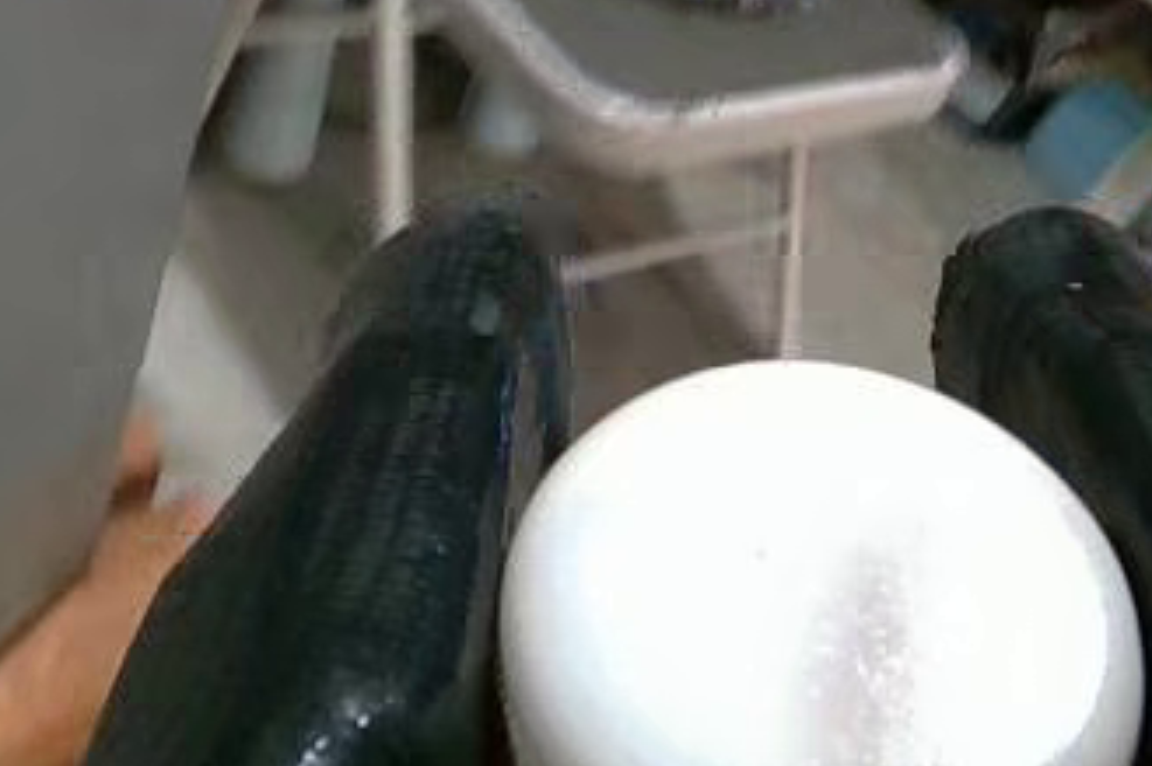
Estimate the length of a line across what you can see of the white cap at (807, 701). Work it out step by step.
Real span ≈ 2.7 cm
Opposite edges: (509, 701), (1139, 701)
Span in the image = 1139 − 509 = 630 px
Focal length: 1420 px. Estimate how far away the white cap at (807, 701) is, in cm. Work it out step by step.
Distance = focal length × real span ÷ span in the image = 1420 × 2.7 ÷ 630 = 6.1 cm
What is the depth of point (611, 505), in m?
0.067
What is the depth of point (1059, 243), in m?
0.089
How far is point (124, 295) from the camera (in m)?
0.576
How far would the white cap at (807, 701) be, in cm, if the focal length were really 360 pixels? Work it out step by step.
Distance = focal length × real span ÷ span in the image = 360 × 2.7 ÷ 630 = 1.5 cm
